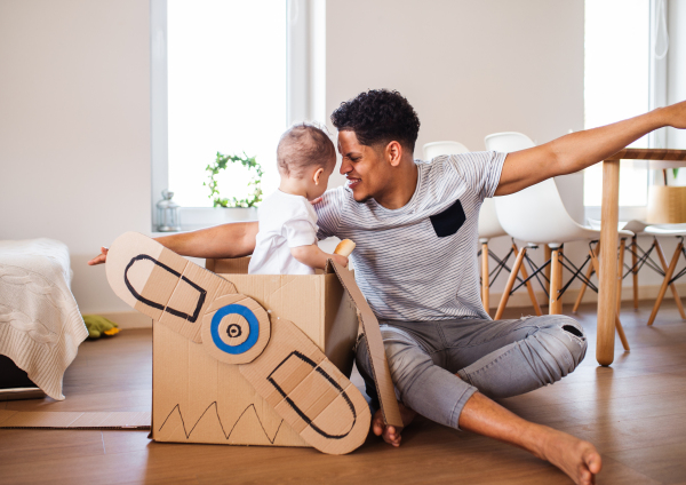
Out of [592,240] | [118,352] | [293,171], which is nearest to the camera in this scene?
[293,171]

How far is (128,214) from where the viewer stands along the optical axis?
277 cm

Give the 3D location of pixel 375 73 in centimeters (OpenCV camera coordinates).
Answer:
(18, -95, 320)

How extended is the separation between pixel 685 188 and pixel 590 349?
1455mm

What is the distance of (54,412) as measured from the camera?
1.43 metres

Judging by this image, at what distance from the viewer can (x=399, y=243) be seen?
1.43 meters

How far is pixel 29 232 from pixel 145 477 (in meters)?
2.00

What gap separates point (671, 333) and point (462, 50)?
1.92 metres

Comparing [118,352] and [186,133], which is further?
[186,133]

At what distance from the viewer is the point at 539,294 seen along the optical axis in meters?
3.52

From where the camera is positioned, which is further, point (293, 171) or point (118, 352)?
point (118, 352)

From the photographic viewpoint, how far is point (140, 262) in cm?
116

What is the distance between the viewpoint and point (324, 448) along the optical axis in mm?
1140

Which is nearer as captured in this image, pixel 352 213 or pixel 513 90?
pixel 352 213

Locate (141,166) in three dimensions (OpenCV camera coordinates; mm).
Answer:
(-996, -375, 2793)

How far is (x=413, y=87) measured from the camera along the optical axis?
10.8ft

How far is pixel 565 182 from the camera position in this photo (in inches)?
141

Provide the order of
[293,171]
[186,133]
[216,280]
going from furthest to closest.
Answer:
[186,133] → [293,171] → [216,280]

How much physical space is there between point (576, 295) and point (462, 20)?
73.2 inches

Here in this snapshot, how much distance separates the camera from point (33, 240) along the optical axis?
89.6 inches

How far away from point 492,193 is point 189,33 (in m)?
2.28

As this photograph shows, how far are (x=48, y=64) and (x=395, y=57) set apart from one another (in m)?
1.79

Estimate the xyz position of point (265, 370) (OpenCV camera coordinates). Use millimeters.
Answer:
(-155, 256, 1134)
